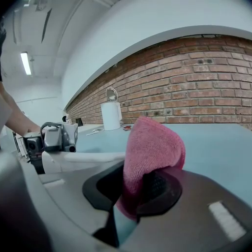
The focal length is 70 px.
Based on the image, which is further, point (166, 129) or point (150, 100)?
point (150, 100)

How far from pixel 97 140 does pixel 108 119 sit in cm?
22.2

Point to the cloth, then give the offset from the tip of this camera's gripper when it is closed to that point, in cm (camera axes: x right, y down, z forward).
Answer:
[150, 148], offset (2.5, -2.3, -2.4)

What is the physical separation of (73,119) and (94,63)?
2.057 m

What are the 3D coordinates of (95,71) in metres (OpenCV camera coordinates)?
(-0.382, -0.649, 0.744)

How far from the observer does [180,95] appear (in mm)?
411

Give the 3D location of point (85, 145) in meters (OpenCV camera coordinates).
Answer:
(-0.203, 0.098, 0.352)

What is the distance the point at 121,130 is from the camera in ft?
1.794

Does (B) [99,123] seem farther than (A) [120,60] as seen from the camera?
Yes

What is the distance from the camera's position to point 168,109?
19.24 inches

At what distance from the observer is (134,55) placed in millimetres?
542

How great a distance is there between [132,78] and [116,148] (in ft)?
2.092

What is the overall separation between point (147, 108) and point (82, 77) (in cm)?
114.0

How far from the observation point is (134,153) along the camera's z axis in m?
0.085

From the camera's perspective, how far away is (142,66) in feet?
1.738

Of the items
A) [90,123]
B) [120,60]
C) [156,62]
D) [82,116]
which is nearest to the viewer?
[156,62]

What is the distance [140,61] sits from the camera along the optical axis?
0.524 m

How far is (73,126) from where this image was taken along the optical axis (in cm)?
18.7
